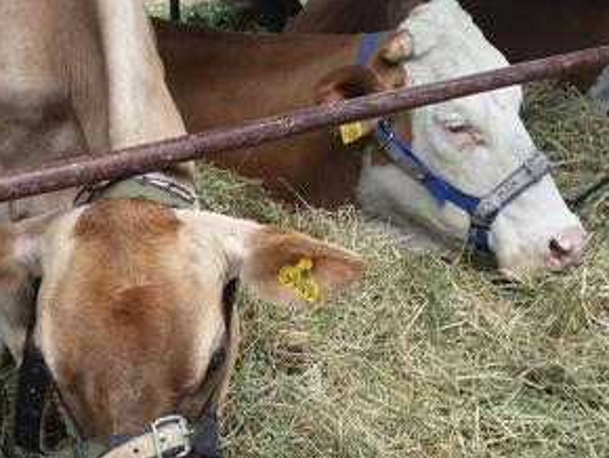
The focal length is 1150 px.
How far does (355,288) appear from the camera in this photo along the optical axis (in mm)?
3763

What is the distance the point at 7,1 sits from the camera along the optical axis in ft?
9.48

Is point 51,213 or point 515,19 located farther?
point 515,19

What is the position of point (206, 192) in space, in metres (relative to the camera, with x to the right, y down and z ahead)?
(-0.35, -0.13, 4.18)

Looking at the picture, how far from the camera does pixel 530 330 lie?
3707mm

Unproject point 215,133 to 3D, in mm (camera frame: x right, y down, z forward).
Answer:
(-174, -185, 2251)

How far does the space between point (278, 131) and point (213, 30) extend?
255 centimetres

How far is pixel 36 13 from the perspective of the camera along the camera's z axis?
9.48ft

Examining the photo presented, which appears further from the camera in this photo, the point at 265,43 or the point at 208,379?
the point at 265,43

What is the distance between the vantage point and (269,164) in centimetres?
457

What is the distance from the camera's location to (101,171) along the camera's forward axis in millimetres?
2085

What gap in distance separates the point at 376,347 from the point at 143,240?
1.39 metres

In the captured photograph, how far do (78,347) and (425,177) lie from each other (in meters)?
2.27

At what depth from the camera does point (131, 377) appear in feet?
7.27

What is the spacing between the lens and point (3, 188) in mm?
1948

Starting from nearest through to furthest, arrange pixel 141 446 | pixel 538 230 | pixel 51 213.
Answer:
pixel 141 446, pixel 51 213, pixel 538 230

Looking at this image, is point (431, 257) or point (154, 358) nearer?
point (154, 358)

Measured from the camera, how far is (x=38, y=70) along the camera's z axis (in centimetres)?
288

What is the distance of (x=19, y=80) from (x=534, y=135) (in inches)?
109

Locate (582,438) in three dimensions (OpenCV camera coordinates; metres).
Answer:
(0.76, 0.58, 3.23)

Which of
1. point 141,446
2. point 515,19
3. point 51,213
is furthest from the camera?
point 515,19

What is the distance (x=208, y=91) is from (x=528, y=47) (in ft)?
6.53

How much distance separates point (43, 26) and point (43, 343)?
3.11 feet
